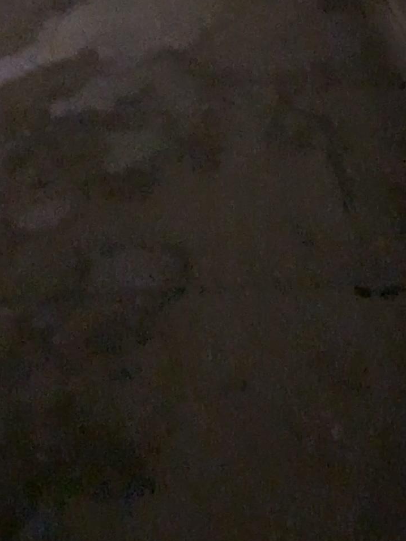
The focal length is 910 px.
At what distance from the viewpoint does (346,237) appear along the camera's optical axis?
2.56 metres

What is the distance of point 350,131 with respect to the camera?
3.19m

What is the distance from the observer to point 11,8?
15.7 feet

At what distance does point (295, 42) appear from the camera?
408cm

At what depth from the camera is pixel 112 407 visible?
200 cm

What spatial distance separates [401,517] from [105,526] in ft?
1.77

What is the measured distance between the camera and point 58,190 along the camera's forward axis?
9.56ft

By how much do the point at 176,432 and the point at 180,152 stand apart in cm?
140

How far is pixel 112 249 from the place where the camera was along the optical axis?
2572mm

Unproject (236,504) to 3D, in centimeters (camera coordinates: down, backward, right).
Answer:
(43, -174, 6)

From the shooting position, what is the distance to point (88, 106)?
11.6 feet

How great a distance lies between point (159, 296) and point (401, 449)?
2.58ft

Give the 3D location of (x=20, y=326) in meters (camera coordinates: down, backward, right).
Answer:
(0.13, -2.28, -0.44)

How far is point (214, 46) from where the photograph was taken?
4.07 m

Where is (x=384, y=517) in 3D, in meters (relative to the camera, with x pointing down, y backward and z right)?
(0.45, -1.68, 0.33)
